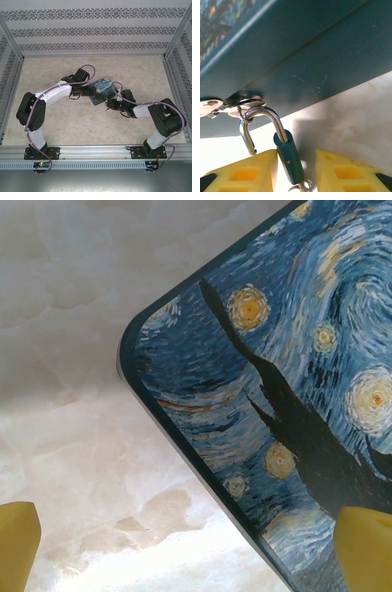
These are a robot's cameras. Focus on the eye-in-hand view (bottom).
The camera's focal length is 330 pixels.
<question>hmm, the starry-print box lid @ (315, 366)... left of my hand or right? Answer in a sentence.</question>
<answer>Compared with the jaws, the starry-print box lid @ (315, 366) is off to the right.</answer>
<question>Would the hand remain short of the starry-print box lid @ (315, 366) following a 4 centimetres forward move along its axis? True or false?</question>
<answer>false</answer>
